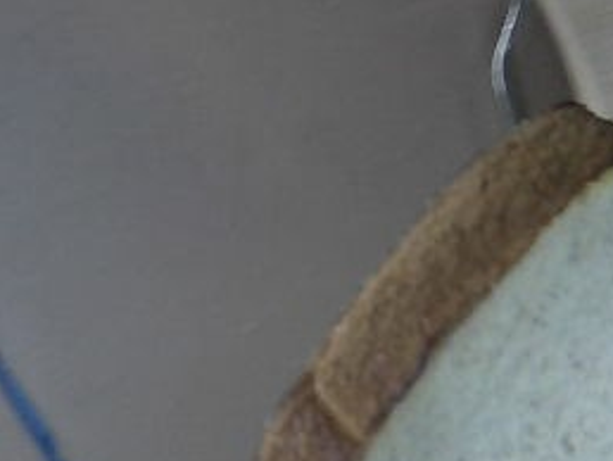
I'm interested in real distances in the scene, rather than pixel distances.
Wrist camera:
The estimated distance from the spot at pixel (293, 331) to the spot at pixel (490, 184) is 8 inches.
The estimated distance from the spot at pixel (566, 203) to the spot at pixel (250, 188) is 7 inches.
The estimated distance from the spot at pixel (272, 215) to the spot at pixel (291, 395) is 7 inches.
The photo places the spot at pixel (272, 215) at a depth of 13 inches.
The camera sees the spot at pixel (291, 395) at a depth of 6 inches.
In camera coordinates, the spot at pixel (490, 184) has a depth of 7 inches.
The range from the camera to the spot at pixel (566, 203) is 6 inches.
